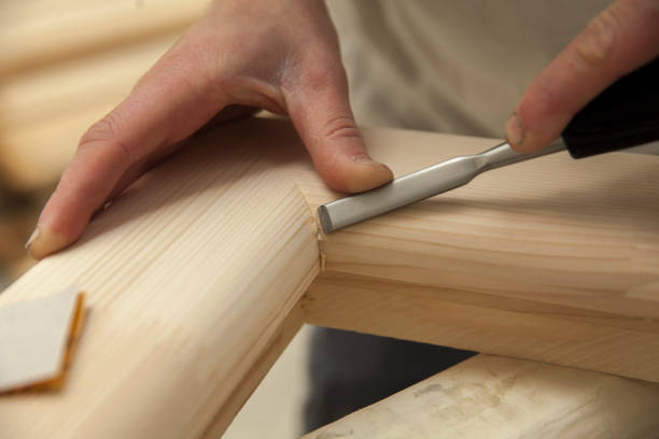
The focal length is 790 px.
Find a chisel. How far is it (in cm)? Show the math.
Position in the image: (579, 139)
Endpoints: (321, 223), (657, 100)
Size in the image = sqrt((657 - 321)**2 + (223 - 100)**2) = 358 px
True size ~ 17.5 cm
Distance from the camera = focal length * true size / size in the image = 790 * 17.5 / 358 = 38.6 cm
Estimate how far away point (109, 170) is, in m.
0.434
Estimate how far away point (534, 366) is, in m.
0.423
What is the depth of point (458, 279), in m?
0.408
